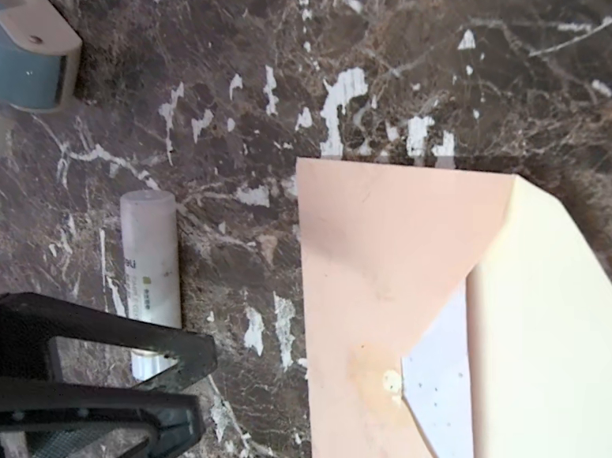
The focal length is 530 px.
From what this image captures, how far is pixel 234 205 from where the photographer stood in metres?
0.289

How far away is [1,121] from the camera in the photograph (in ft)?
0.702

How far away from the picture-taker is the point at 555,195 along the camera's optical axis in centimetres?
16.2

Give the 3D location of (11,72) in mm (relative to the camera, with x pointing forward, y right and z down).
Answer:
(345, -150, -81)

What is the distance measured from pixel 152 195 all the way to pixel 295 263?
99 mm

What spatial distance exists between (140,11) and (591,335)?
0.907ft

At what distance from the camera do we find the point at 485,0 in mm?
167

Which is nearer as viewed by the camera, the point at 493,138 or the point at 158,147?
the point at 493,138

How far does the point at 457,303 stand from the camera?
19.6 cm

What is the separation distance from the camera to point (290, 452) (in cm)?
29.5

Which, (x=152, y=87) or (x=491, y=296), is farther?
(x=152, y=87)

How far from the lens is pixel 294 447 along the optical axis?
11.47 inches

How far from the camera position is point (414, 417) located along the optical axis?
8.71 inches

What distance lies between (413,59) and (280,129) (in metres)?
0.080

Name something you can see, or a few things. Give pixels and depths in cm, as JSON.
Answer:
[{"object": "letter", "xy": [444, 381], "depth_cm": 20.7}]

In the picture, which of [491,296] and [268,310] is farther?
[268,310]

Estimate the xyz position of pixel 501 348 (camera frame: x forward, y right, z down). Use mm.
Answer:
(185, 71, 41)
